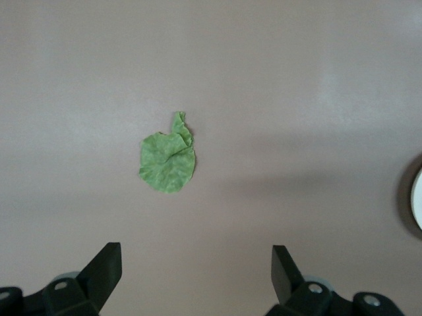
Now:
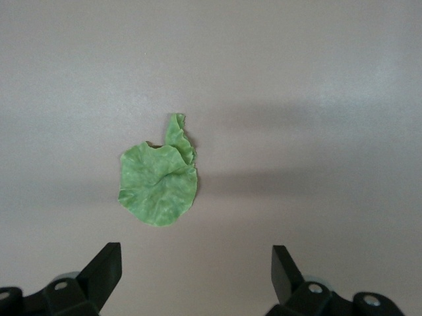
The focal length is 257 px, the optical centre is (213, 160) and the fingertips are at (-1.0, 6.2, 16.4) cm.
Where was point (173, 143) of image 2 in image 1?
[177, 132]
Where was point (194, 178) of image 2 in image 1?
[193, 157]
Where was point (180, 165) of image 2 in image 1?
[182, 146]
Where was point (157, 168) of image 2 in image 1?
[166, 149]
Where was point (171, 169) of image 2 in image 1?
[176, 150]
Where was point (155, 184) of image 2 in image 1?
[165, 162]
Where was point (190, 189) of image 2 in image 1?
[190, 164]
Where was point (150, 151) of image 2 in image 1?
[161, 138]
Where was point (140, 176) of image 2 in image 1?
[155, 156]
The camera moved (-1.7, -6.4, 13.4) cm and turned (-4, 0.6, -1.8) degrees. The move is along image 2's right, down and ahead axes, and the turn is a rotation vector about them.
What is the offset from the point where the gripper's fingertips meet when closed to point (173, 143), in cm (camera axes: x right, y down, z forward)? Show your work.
Same point in image 1: (177, 132)
Lens distortion: small
With the camera's turn undone = (177, 132) rotated by (4, -0.6, 1.8) degrees = (175, 112)
Shift in y = 112 - 143 = -31 px
Pixels from centre = 112 - 160 = -48 px
Depth = (focal length × move down - pixels from centre × move ahead) / shift = (257 × (-6.4) - (-48) × 13.4) / (-31) = (-1644.8 - (-643.2)) / (-31) = -1001.6 / (-31) = 32.3 cm
Right of the camera = (x - centre x) × depth / focal length = (173 - 213) × 32.3 / 257 = -5.0 cm
Down from the camera = (y - centre y) × depth / focal length = (143 - 160) × 32.3 / 257 = -2.1 cm
Offset = (right, down, depth) - fingertips = (-5.0, -2.1, 32.3) - (-1.0, 6.2, 16.4) = (-4.0, -8.3, 15.9) cm
Between the fingers? no
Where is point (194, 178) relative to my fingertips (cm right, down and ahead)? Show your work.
Same point in image 1: (193, 157)
Lens distortion: small
With the camera's turn undone = (193, 157) rotated by (4, -0.6, 1.8) degrees = (191, 138)
Shift in y = 138 - 178 = -40 px
Pixels from centre = 138 - 160 = -22 px
Depth = (focal length × move down - pixels from centre × move ahead) / shift = (257 × (-6.4) - (-22) × 13.4) / (-40) = (-1644.8 - (-294.8)) / (-40) = -1350 / (-40) = 33.8 cm
Right of the camera = (x - centre x) × depth / focal length = (194 - 213) × 33.8 / 257 = -2.5 cm
Down from the camera = (y - centre y) × depth / focal length = (178 - 160) × 33.8 / 257 = 2.4 cm
Offset = (right, down, depth) - fingertips = (-2.5, 2.4, 33.8) - (-1.0, 6.2, 16.4) = (-1.5, -3.8, 17.4) cm
Between the fingers? no
